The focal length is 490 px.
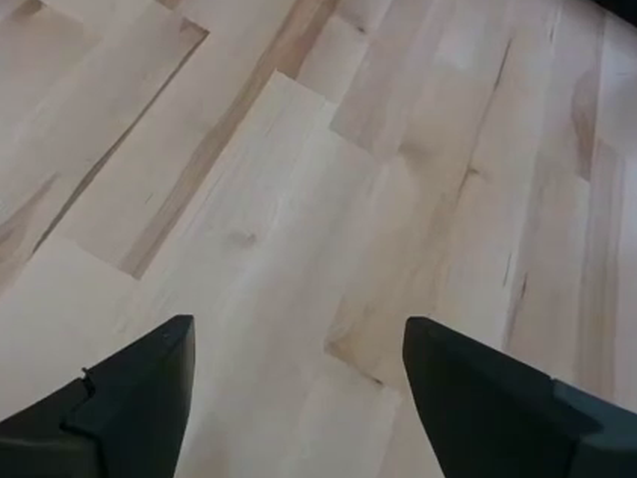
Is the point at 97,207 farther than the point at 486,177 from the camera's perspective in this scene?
No

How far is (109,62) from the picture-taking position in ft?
0.813

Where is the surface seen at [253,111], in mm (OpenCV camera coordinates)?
(-37, -71, 271)

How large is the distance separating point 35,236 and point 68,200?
2.2 centimetres

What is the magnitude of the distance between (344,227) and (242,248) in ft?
0.190

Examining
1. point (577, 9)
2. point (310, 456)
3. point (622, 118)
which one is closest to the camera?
point (310, 456)

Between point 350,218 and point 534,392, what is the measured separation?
0.642ft

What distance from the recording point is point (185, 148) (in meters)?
0.244

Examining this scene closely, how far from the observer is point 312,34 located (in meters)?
0.317

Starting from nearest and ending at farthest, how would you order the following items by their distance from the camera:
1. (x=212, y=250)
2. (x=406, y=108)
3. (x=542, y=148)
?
(x=212, y=250) → (x=406, y=108) → (x=542, y=148)

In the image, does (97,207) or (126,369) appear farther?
(97,207)

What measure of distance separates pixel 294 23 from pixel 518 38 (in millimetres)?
193

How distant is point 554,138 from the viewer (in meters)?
0.366

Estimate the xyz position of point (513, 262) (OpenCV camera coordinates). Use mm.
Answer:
(111, 14, 298)

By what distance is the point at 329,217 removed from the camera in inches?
10.27

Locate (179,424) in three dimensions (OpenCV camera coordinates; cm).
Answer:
(-2.6, 3.5, 8.8)

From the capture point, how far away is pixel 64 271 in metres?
0.194

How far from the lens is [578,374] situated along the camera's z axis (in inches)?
11.07

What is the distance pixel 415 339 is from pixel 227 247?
5.62 inches

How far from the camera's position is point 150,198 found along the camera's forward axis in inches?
8.84

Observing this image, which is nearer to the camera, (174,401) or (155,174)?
(174,401)

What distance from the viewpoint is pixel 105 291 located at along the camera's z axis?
0.649ft

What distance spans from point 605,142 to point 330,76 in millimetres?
219
